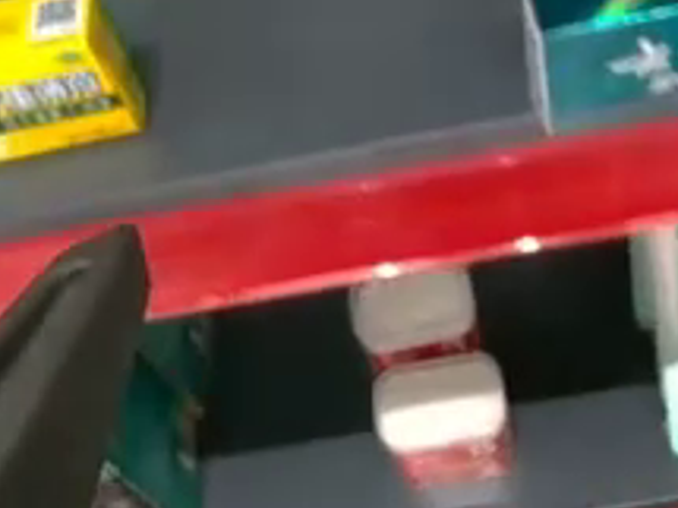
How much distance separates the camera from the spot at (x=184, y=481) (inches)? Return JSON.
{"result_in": 27.3}
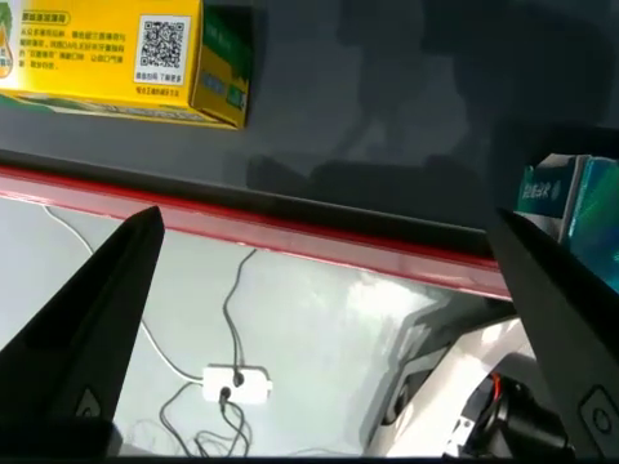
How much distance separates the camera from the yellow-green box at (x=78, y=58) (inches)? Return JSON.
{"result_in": 5.6}
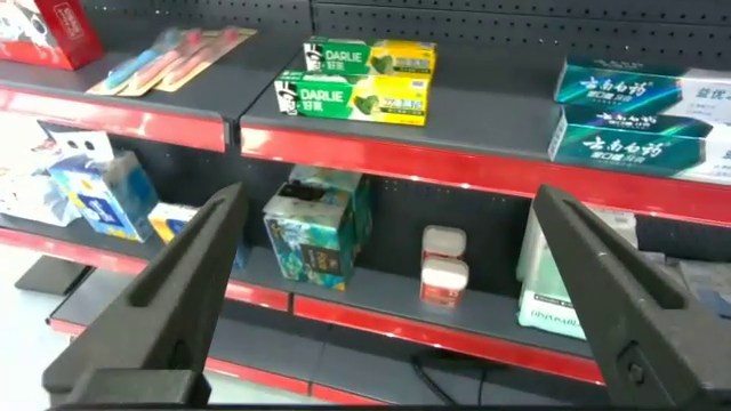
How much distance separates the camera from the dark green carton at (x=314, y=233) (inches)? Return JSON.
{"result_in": 24.1}
